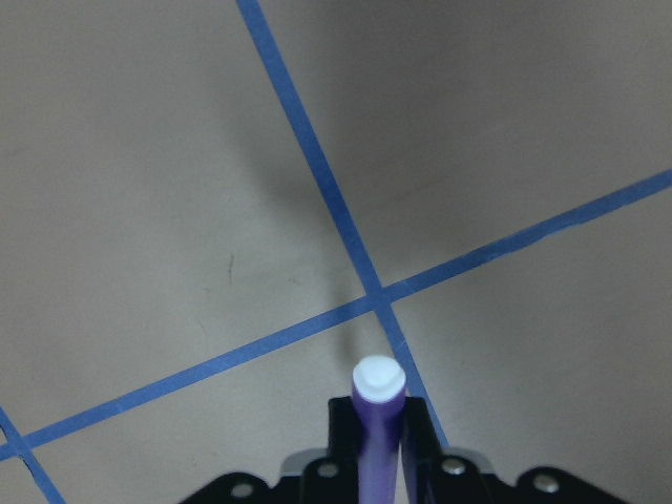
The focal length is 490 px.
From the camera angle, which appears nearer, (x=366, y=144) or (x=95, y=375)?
(x=366, y=144)

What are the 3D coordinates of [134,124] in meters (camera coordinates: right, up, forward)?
(-0.107, 0.068, 0.255)

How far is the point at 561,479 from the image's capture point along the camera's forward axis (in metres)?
0.106

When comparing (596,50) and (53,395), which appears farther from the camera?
(53,395)

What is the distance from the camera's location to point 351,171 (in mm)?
264

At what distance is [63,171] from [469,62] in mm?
222

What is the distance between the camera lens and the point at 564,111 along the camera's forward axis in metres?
0.258

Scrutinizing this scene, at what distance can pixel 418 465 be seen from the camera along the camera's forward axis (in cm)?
11.6

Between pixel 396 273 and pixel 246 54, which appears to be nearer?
pixel 246 54

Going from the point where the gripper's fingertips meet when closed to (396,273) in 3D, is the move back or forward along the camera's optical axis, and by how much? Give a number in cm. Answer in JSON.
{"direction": "forward", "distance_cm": 11.8}

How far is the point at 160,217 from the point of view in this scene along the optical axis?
26.8cm

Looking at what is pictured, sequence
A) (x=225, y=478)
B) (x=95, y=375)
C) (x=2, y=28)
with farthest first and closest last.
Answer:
(x=95, y=375), (x=2, y=28), (x=225, y=478)

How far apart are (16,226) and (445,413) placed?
0.890 feet

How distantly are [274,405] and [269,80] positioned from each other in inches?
7.42

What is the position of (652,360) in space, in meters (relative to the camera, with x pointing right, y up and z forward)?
(0.191, -0.065, 0.296)

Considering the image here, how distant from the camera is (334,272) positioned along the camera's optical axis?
278mm

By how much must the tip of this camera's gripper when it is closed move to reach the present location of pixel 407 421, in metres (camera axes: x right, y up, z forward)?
(0.006, 0.012, -0.028)

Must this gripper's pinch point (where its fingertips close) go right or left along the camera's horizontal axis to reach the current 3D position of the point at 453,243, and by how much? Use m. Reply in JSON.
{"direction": "right", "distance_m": 0.052}

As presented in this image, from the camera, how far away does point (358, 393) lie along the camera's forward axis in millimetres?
132

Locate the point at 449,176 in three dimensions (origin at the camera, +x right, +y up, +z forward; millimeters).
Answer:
(61, 42, 266)

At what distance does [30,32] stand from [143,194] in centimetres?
9.5

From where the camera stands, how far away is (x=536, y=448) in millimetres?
309

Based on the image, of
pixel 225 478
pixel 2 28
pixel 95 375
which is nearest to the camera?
pixel 225 478

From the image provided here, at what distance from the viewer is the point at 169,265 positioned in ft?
0.901

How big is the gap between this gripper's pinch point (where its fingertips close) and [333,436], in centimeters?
3.6

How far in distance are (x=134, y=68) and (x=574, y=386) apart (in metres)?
0.309

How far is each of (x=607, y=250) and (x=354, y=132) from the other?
0.159m
